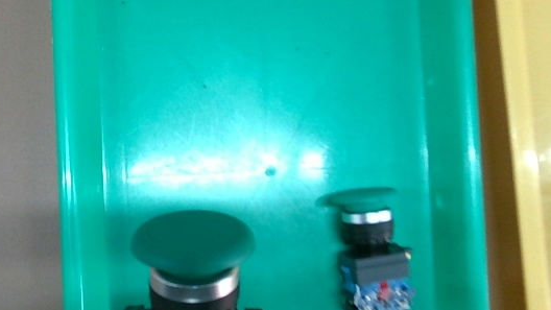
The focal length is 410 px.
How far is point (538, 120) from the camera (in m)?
0.27
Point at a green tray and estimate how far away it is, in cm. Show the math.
Pixel: (246, 76)
Edges: (61, 189), (480, 176)
Apparent span = sqrt((480 - 61)**2 + (189 - 176)**2) = 419 px
Physical span ~ 25.1 cm
Depth = focal length * physical span / apparent span = 410 * 25.1 / 419 = 24.6 cm
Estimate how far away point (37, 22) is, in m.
0.26
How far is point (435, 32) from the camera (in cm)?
25.9
